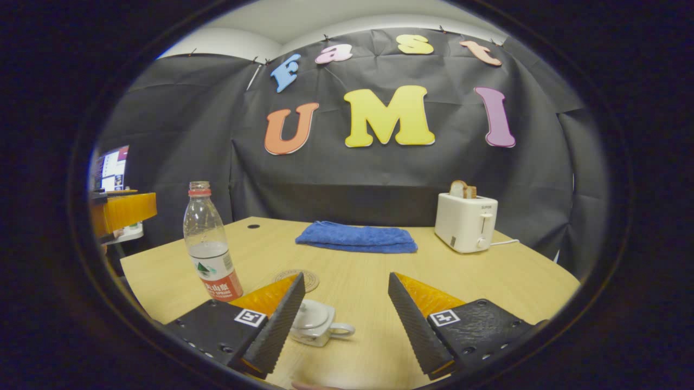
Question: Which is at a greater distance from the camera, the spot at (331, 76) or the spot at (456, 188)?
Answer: the spot at (331, 76)

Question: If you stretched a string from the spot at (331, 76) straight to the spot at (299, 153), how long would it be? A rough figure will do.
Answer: 0.52 m

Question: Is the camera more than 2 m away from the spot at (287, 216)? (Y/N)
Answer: N

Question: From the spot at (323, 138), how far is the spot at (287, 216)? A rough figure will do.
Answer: 0.45 m

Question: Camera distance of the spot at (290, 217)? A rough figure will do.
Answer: 0.80 m

